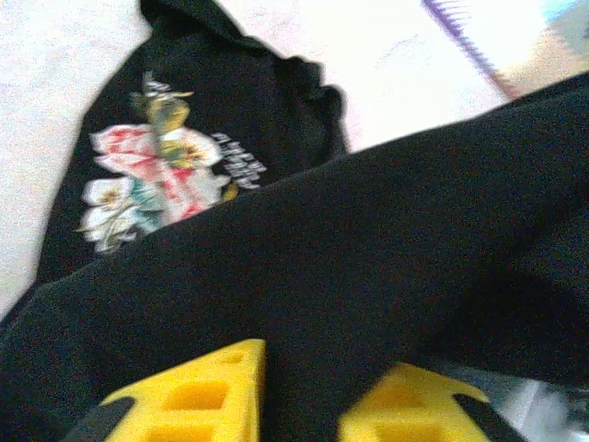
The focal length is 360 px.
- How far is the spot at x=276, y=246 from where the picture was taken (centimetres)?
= 9.6
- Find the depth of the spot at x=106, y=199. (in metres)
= 0.227
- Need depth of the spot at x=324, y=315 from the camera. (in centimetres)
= 7.8
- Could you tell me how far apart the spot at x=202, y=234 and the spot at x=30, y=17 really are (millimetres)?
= 294
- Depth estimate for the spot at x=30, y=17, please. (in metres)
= 0.284
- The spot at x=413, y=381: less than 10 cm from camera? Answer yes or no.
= yes
